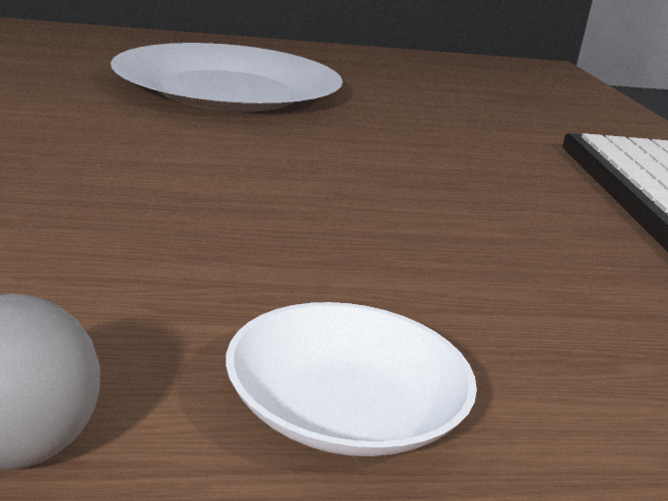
How far back from the lens is the bowl @ (350, 378) in cm?
Answer:
33.4 cm
I need the actual distance from the ball @ (8, 382) to pixel (7, 376), not the on-screen one. Answer in cm.
Answer:
0.2 cm
What distance separates the ball @ (8, 382) from the camera in cm?
Answer:
23.9 cm
What's the 3D distance the plate @ (226, 76) to the bowl @ (350, 378) in cm?
Answer:
47.2 cm
